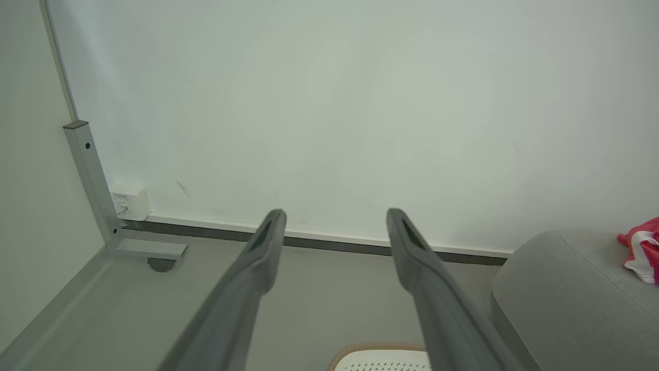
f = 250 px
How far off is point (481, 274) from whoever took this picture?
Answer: ~0.841 metres
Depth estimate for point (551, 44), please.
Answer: ~0.542 metres
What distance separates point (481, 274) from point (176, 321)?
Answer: ~0.910 metres
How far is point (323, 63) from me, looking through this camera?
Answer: ~0.554 metres
